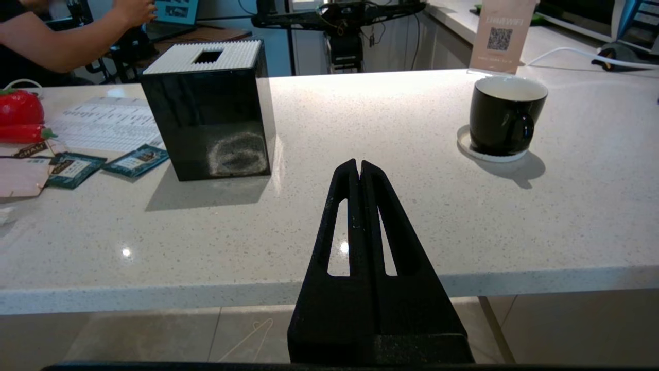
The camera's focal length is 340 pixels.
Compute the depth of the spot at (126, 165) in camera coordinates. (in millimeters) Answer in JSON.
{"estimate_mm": 480}
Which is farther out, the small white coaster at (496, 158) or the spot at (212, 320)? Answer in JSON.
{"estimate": "spot at (212, 320)"}
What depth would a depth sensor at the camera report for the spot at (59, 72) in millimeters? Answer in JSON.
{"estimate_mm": 887}
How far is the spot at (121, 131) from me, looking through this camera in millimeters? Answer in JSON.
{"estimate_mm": 575}
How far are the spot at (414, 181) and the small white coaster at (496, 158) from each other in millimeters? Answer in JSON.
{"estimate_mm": 125}
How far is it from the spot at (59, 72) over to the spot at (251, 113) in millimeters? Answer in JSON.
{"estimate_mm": 830}
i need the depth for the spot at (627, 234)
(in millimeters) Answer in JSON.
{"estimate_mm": 360}
